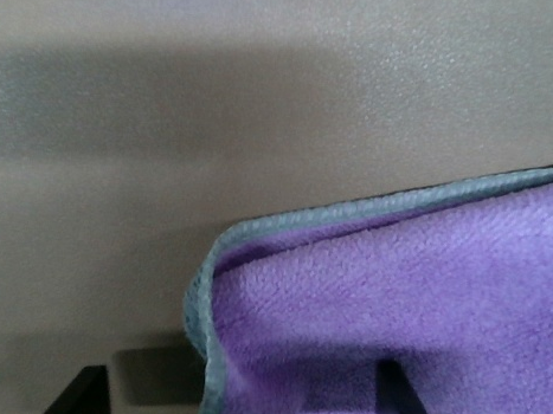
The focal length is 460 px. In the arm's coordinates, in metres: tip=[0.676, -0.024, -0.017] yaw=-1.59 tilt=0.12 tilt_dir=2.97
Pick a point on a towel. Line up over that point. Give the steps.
Towel: pixel (506, 299)
Going straight down, the gripper lands at: (243, 370)
Error right in the image ≈ 0.078 m
Error up in the image ≈ 0.038 m
Image right, in the arm's axes = (cos(yaw), sin(yaw)) = (cos(-1.59), sin(-1.59)) = (-0.019, -1.000)
Image up, in the arm's axes = (-sin(yaw), cos(yaw)) = (1.000, -0.019)
Move = error right · image right + error up · image up = 0.078 · (-0.019, -1.000) + 0.038 · (1.000, -0.019) = (0.037, -0.079) m
Target = tip + move = (0.676, -0.024) + (0.037, -0.079) = (0.713, -0.103) m
Distance to move = √(0.037² + (-0.079)²) = 0.087 m
Lined up already (within 0.02 m)? 0.087 ≥ 0.02, so no
